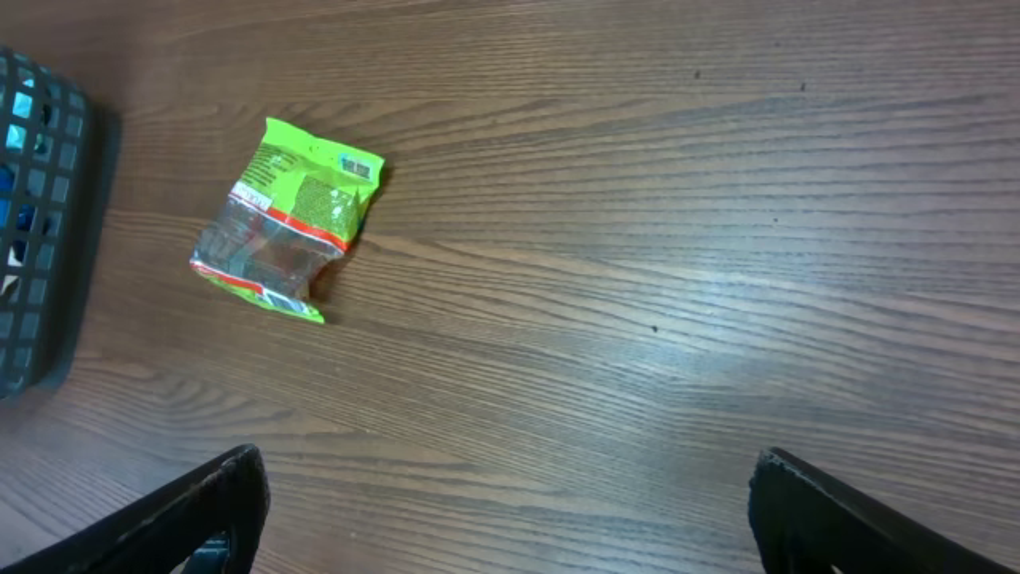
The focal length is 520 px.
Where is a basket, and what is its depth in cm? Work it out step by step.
Pixel: (51, 150)
Edges: (54, 75), (54, 381)
Span in the image = 381 - 75 = 306 px
Actual span ≈ 33.9 cm
Depth = focal length × actual span / span in the image = 520 × 33.9 / 306 = 57.6 cm
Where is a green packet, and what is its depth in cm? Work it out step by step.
Pixel: (284, 228)
Edges: (251, 302), (318, 139)
Span in the image = √((318 - 251)² + (302 - 139)²) = 176 px
Actual span ≈ 15.6 cm
Depth = focal length × actual span / span in the image = 520 × 15.6 / 176 = 46.1 cm
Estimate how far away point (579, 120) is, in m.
0.39
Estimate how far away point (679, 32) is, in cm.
37.1
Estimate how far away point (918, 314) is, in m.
0.30
